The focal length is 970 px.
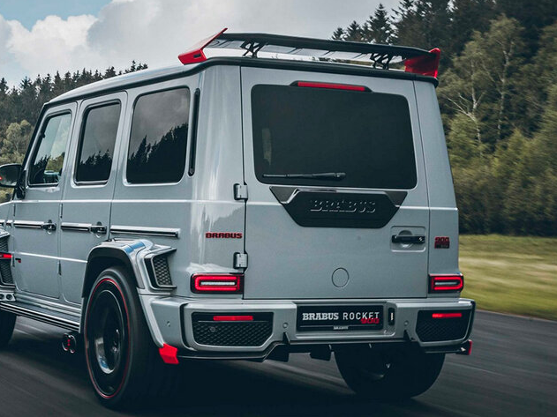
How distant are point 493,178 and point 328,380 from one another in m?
43.2

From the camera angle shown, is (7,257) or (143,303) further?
(7,257)

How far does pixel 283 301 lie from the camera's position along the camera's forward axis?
19.4 ft

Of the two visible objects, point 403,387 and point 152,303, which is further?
point 403,387

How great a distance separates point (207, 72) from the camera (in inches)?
236

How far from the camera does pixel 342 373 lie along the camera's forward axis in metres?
7.39

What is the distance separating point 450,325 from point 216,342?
1.63m

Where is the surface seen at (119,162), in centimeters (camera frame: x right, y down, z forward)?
(-114, -33, 686)

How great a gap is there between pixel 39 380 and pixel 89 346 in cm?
102

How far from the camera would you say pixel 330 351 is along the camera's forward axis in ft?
20.4

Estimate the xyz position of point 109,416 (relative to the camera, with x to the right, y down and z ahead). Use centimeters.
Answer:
(-109, 135, 616)

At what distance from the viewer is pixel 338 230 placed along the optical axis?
241 inches

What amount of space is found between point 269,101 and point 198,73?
0.48 meters

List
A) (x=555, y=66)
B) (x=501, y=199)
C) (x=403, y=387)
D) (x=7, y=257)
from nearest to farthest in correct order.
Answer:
(x=403, y=387)
(x=7, y=257)
(x=501, y=199)
(x=555, y=66)

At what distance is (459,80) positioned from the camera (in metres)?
70.5

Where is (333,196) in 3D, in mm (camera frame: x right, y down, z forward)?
(337, -76, 6081)

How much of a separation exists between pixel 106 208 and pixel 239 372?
6.82 ft

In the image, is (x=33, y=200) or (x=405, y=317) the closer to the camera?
(x=405, y=317)

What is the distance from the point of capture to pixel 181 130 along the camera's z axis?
6167 millimetres

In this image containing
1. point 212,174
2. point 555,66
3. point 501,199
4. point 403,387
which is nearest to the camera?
point 212,174

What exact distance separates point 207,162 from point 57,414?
1.94 metres

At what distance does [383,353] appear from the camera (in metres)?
6.68

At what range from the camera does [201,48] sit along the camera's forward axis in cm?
597
